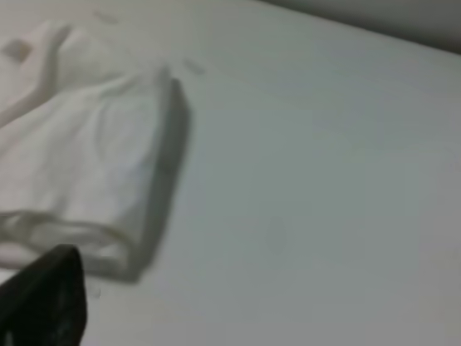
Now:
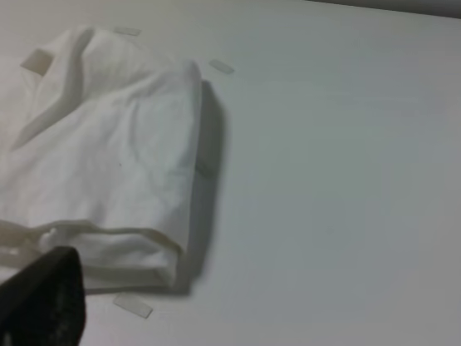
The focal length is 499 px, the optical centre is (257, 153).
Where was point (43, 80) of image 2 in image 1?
[20, 70]
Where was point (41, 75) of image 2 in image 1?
[20, 63]
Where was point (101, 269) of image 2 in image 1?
hidden
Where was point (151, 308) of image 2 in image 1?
[101, 292]
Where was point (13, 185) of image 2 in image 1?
out of view
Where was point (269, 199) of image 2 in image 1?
[219, 201]
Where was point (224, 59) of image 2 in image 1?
[196, 58]
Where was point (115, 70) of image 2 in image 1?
[89, 67]
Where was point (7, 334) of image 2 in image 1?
on the gripper
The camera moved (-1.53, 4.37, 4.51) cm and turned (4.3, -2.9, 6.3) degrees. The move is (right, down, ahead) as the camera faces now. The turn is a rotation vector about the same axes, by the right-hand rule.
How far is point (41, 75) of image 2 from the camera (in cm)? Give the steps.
Match in image 1: (20, 63)
Lens distortion: small
Without the rotation = (20, 63) rotated by (-4.3, 2.9, -6.3) degrees = (46, 127)
Disparity in y = 127 − 75 = 52 px
Pixels from centre = 127 − 153 = -26 px
Depth = (focal length × move down − pixels from centre × move ahead) / disparity = (499 × 4.37 − (-26) × 4.51) / 52 = (2180.63 − (-117.26)) / 52 = 2297.89 / 52 = 44.2 cm
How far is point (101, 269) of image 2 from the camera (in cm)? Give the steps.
Match in image 1: hidden, so can't triangulate
Depth by eye ≈ 35.6 cm
